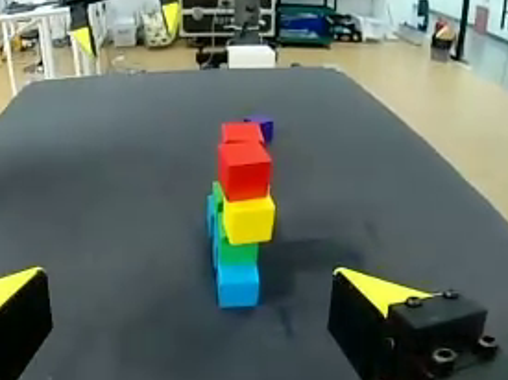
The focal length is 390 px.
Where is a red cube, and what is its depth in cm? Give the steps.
Location: (242, 161)
Endpoints: (244, 142), (244, 200)
Size in pixels = 200 − 142 = 58 px
Actual size ≈ 3.9 cm
Distance from the camera = focal length × actual size / size in pixels = 390 × 3.9 / 58 = 26.2 cm
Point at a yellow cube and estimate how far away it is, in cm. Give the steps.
Location: (248, 220)
Endpoints: (222, 223), (273, 218)
Size in pixels = √((273 − 222)² + (223 − 218)²) = 51 px
Actual size ≈ 3.6 cm
Distance from the camera = focal length × actual size / size in pixels = 390 × 3.6 / 51 = 27.5 cm
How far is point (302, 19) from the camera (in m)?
4.025
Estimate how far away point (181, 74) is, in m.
0.786
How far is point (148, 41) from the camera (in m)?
3.942
